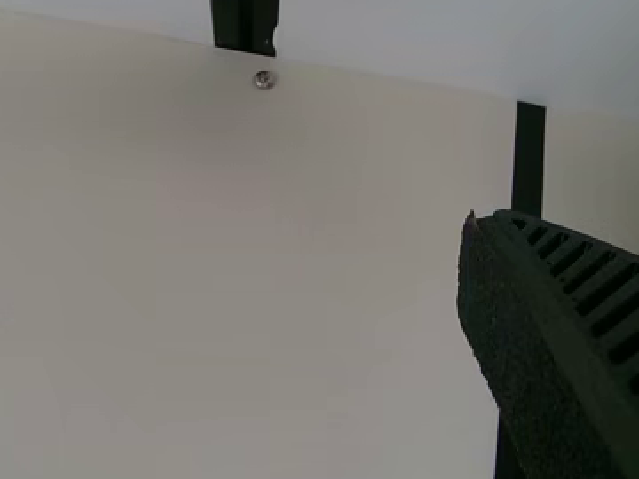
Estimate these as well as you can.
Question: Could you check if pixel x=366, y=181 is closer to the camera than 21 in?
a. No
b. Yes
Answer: b

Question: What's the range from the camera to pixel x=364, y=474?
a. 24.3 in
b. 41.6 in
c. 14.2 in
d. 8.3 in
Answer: c

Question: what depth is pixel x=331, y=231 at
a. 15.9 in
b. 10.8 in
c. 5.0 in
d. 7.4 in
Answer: a

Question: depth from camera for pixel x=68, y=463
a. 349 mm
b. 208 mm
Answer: a

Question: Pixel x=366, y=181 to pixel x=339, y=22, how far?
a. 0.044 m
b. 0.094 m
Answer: b

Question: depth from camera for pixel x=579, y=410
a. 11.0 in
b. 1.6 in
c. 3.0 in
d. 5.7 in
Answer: c

